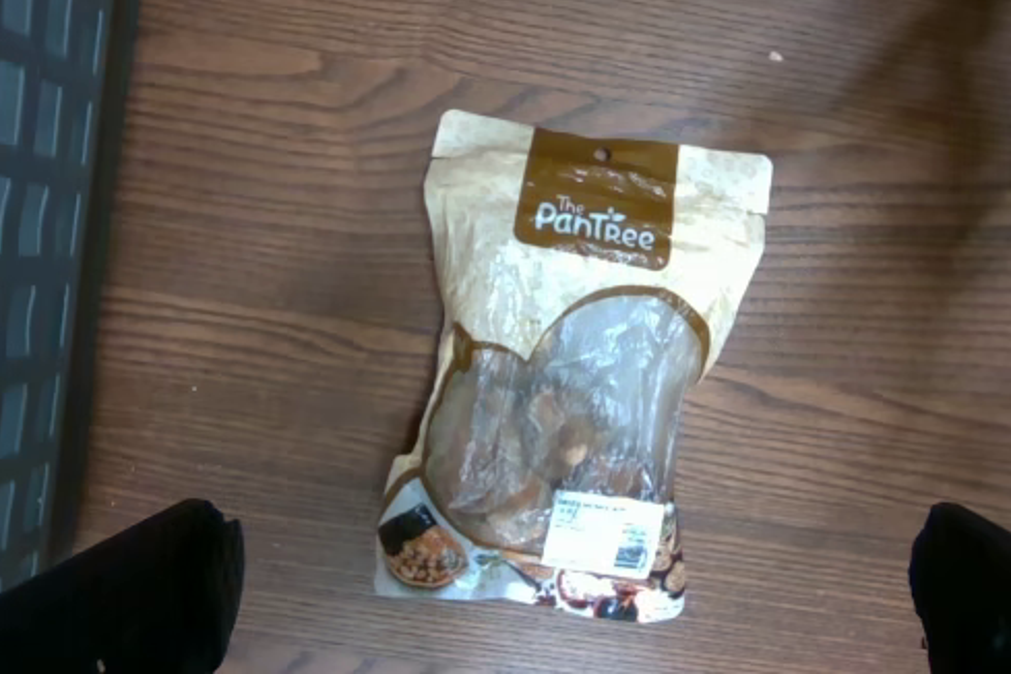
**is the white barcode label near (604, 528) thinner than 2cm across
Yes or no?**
no

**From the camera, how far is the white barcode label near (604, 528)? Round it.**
~30cm

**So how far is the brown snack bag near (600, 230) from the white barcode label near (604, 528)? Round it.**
~13cm

